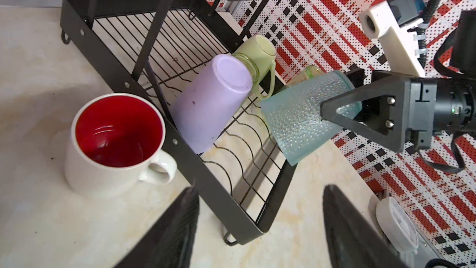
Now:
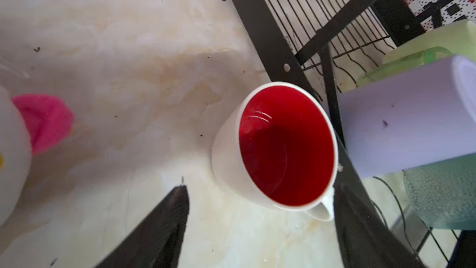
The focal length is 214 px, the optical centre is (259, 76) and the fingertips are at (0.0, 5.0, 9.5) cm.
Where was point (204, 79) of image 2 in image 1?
[50, 113]
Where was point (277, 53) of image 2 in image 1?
[118, 77]
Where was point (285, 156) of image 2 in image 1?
[139, 148]
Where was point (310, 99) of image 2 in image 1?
[137, 99]
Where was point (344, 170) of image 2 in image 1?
[178, 143]
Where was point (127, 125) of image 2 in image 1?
out of view
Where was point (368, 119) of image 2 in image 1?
[186, 103]
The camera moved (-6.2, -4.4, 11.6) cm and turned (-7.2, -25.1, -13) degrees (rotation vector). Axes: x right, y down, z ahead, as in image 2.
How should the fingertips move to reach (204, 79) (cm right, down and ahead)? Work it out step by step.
In image 1: (50, 113)
Lens distortion: small, but non-square pixels can throw off triangulation
Depth by eye ~ 23.4 cm
Right of the camera = (x - centre x) * depth / focal length = (204 - 259) * 23.4 / 214 = -6.0 cm
Down from the camera = (y - centre y) * depth / focal length = (79 - 76) * 23.4 / 214 = 0.3 cm
From the fingertips = (right, down, depth) - fingertips = (-6.0, 0.3, 23.4) - (0.0, 5.0, 9.5) = (-6.0, -4.7, 13.9) cm
Between the fingers? no
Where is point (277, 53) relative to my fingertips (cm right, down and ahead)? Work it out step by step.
In image 1: (118, 77)
Lens distortion: small
Corrected for the turn = (118, 77) rotated by (7.2, 25.1, 13) degrees = (232, 34)
Shift in x = 232 - 277 = -45 px
Pixels from centre = 232 - 259 = -27 px
Depth = (focal length * move right - pixels from centre * move ahead) / shift = (214 * (-6.2) - (-27) * 11.6) / (-45) = (-1326.8 - (-313.2)) / (-45) = -1013.6 / (-45) = 22.5 cm
Right of the camera = (x - centre x) * depth / focal length = (277 - 259) * 22.5 / 214 = 1.9 cm
Down from the camera = (y - centre y) * depth / focal length = (53 - 76) * 22.5 / 214 = -2.4 cm
From the fingertips = (right, down, depth) - fingertips = (1.9, -2.4, 22.5) - (0.0, 5.0, 9.5) = (1.9, -7.4, 13.0) cm
Between the fingers? no
